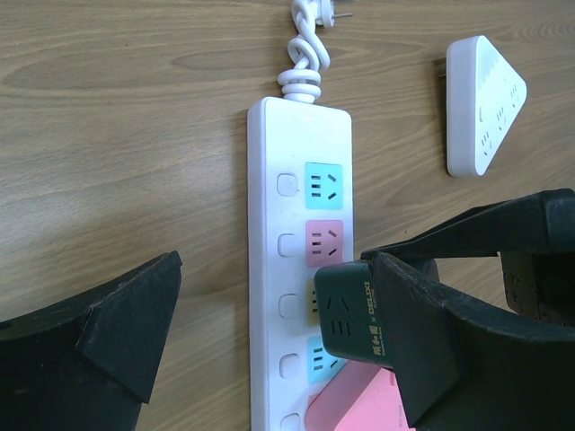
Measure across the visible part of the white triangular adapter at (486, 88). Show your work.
True span ≈ 12.8 cm
Edge pixels: (486, 38), (486, 170)
Span in the image = 170 - 38 = 132 px
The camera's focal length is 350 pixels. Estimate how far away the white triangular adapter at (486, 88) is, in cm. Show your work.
Distance from the camera = focal length * true span / span in the image = 350 * 12.8 / 132 = 33.9 cm
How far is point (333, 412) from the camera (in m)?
0.23
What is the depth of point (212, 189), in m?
0.25
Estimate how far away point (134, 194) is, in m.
0.22
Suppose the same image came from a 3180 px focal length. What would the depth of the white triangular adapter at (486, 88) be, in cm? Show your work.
Distance from the camera = focal length * true span / span in the image = 3180 * 12.8 / 132 = 308.4 cm
